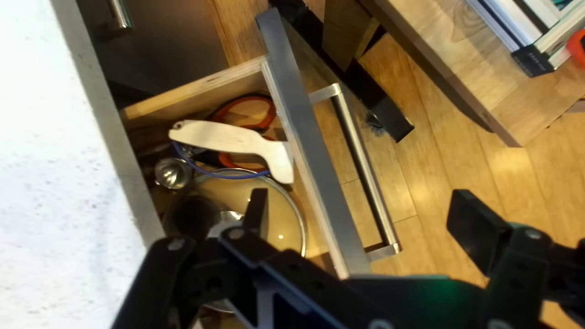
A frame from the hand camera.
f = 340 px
Operator: Figure out the depth difference between the wooden bench at x=438, y=60 and the closer spot at x=507, y=262
Reply in plain English.
Robot: The gap is 31.6 cm.
Operator: The spot at x=228, y=24 — depth? Reply in plain English.
Robot: About 114.5 cm.
Operator: What's the camera's distance to the spot at x=90, y=234? Reply in plain English.
Robot: The depth is 25.5 cm.
Operator: Looking at this photo, what's the depth of the spot at x=204, y=260? Reply in plain English.
Robot: The camera is 11.1 cm from the spot at x=204, y=260.
Operator: Which sits in front relative to the camera, the spot at x=112, y=296 or the spot at x=377, y=117? Reply in plain English.
Robot: It looks like the spot at x=112, y=296 is nearer.
Operator: Distance of the spot at x=369, y=299 from the lens? Reply in plain English.
Robot: Looks like 8.5 cm.
Operator: Between the wooden bench at x=438, y=60 and the spot at x=507, y=262, how far is it? Reply in plain English.
Robot: My estimate is 37.1 cm.
